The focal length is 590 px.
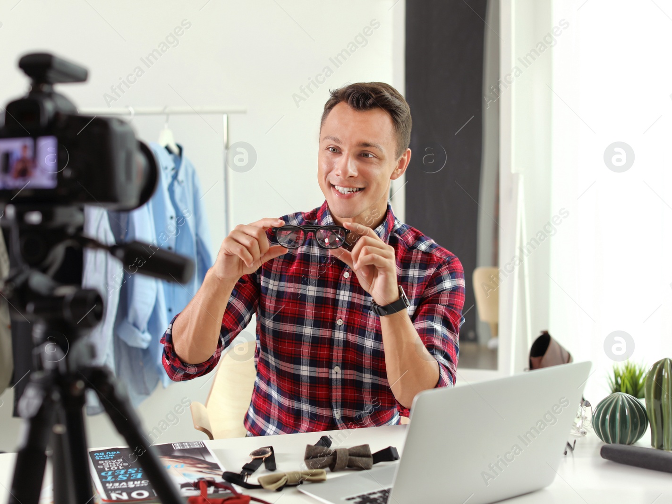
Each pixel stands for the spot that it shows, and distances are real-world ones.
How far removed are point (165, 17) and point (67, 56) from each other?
0.47 metres

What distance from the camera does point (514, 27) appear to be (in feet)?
8.43

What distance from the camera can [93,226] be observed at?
7.18 feet

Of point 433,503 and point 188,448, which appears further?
point 188,448

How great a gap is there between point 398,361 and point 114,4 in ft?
7.35

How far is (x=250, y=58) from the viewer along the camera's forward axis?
2.80 meters

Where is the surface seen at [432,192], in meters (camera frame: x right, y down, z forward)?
(0.45, -0.28, 2.77)

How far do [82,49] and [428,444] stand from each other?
2.50 meters

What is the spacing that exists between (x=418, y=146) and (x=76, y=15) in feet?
5.38

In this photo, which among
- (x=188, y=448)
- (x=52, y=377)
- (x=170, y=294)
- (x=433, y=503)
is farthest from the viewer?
(x=170, y=294)

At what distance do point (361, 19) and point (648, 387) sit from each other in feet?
7.27

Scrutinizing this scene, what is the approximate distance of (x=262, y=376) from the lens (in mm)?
1584

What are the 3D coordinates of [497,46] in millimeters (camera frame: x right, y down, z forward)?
(722, -916, 2636)

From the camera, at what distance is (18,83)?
8.65ft

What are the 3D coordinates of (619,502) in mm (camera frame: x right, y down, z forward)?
(466, 411, 972)

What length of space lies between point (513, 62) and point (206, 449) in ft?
6.94

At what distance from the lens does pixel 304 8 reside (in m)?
2.81

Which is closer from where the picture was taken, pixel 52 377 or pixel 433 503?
pixel 52 377

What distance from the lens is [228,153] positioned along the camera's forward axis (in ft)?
8.81

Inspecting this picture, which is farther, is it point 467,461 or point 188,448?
point 188,448

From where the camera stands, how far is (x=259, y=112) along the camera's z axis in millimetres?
2811

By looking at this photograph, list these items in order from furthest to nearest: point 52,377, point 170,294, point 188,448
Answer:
point 170,294, point 188,448, point 52,377

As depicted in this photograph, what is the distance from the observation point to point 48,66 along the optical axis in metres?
0.52
